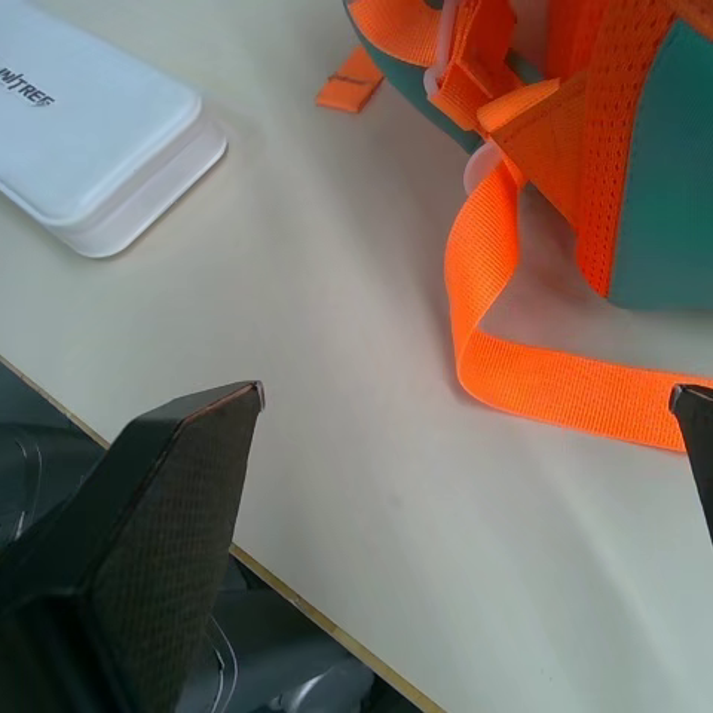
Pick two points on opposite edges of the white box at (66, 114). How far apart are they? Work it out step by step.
Physical span ≈ 8.2 cm
Edges: (4, 195), (117, 50)
Apparent span = √((117 - 4)² + (195 - 50)²) = 184 px
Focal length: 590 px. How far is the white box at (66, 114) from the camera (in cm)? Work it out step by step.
Depth = focal length · physical span / apparent span = 590 · 8.2 / 184 = 26.3 cm
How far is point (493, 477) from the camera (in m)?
0.183
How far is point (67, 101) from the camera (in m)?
0.251
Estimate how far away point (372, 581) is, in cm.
17.7
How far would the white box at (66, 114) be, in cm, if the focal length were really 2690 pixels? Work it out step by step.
Depth = focal length · physical span / apparent span = 2690 · 8.2 / 184 = 119.9 cm
